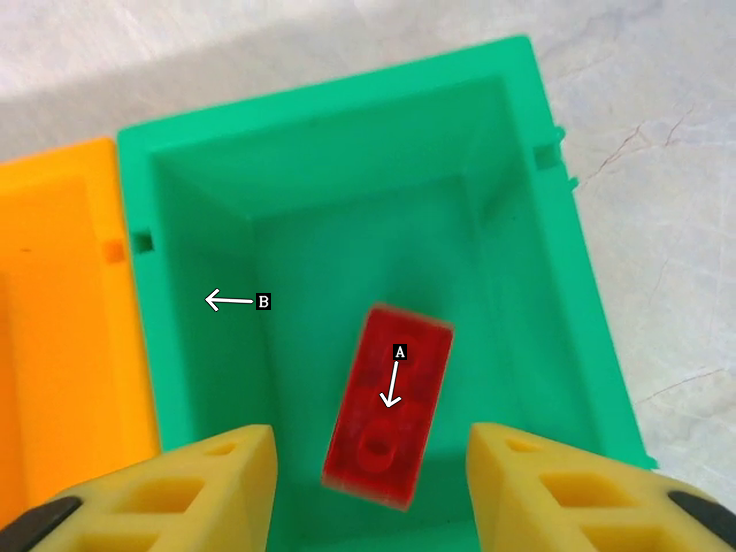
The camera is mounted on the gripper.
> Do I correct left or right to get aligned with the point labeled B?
left
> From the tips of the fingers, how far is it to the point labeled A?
4.9 cm
